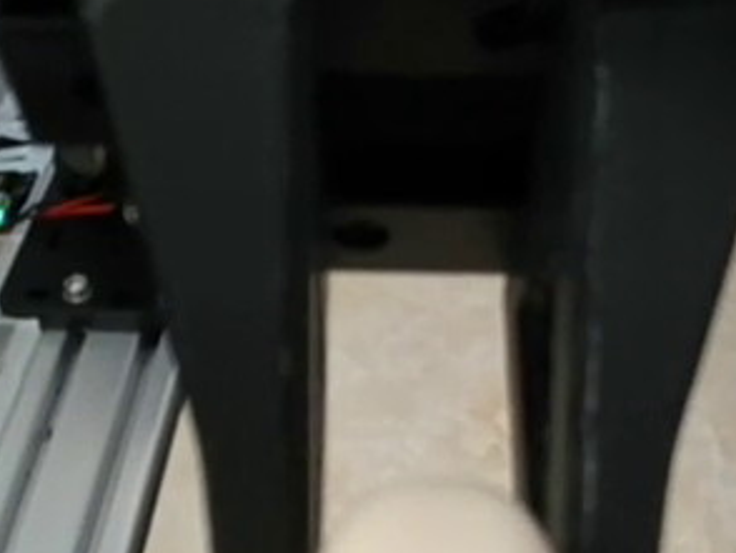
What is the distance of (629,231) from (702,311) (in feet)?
0.03

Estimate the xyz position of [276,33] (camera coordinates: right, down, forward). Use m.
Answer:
(-0.008, -0.022, 0.116)

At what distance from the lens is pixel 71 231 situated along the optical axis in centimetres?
53.0

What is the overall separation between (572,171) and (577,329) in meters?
0.01

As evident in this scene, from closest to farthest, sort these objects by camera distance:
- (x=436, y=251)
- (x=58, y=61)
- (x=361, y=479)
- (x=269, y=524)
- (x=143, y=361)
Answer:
(x=269, y=524)
(x=58, y=61)
(x=436, y=251)
(x=361, y=479)
(x=143, y=361)

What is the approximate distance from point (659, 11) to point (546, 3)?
0.48 inches

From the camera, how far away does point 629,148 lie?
0.12 meters

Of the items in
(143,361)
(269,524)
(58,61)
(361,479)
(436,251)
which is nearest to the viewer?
(269,524)

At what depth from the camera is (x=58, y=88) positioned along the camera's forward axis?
0.15 meters

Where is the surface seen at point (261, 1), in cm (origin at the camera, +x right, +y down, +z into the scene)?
(-1.0, -2.5, 11.7)

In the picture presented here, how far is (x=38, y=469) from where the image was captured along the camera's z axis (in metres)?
0.45

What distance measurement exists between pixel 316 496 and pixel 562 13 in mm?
53

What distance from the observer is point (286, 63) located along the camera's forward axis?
117 mm

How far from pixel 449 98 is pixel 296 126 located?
0.04 metres

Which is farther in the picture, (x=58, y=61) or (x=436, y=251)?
(x=436, y=251)

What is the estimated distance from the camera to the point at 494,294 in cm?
50.4

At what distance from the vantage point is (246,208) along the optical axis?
0.377 feet

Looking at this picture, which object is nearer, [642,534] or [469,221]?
[642,534]

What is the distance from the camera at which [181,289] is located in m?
0.11

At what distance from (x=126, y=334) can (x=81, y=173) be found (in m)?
0.10

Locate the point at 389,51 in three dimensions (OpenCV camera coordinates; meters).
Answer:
(0.002, -0.023, 0.131)

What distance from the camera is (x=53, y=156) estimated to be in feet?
1.95

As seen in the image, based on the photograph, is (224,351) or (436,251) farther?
(436,251)
